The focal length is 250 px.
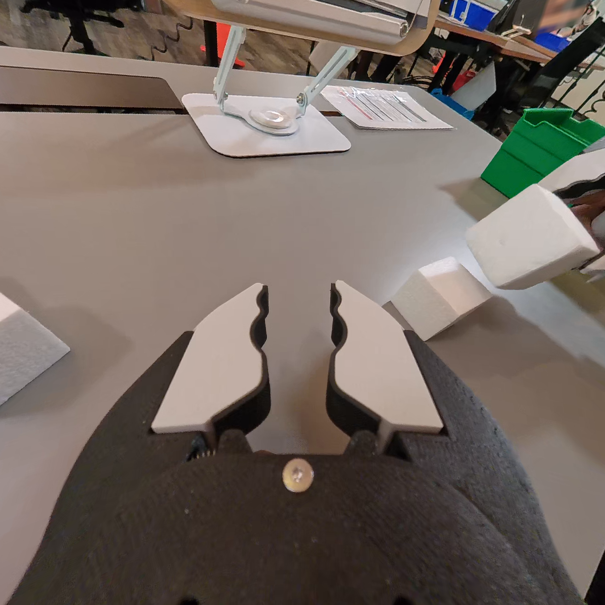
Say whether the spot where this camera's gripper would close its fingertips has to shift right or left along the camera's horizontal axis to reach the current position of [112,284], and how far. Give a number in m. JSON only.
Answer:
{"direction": "left", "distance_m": 0.142}

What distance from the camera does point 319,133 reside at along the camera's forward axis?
1.334 feet

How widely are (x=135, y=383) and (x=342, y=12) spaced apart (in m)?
0.353

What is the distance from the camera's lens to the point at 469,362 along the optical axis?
228 millimetres

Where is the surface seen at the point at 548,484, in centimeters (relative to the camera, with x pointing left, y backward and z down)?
(-17.8, -18.3, 13.1)

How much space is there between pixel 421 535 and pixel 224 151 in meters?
0.375

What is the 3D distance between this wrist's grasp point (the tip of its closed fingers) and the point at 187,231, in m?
0.153

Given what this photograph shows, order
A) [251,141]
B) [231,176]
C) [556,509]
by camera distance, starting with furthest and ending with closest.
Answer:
[251,141]
[231,176]
[556,509]

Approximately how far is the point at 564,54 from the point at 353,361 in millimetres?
3718

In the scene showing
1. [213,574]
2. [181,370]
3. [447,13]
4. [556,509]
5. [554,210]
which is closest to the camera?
[213,574]

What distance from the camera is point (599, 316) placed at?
12.22 inches

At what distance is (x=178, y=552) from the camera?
41 millimetres

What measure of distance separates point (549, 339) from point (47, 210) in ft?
1.620

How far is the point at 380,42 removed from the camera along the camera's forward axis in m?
0.287

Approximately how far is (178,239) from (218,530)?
0.231 m

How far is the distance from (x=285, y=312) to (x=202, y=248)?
0.096 m

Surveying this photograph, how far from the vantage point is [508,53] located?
2.136 meters

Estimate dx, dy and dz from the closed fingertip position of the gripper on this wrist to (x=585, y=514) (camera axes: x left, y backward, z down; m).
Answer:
(-0.200, -0.034, 0.158)

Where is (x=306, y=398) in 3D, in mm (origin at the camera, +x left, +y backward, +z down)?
(-3, -179, 68)

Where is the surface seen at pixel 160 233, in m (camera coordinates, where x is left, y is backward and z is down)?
(0.128, -0.229, -0.062)

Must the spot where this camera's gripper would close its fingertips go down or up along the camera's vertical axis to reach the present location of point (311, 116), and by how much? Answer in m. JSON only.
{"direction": "up", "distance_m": 0.310}

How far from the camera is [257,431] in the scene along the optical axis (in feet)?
0.527

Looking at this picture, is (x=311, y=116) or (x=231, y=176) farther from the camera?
(x=311, y=116)

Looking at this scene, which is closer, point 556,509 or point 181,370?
point 181,370

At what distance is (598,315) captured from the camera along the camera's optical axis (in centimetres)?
31.1

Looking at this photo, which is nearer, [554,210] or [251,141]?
[554,210]

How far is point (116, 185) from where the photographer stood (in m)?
0.249
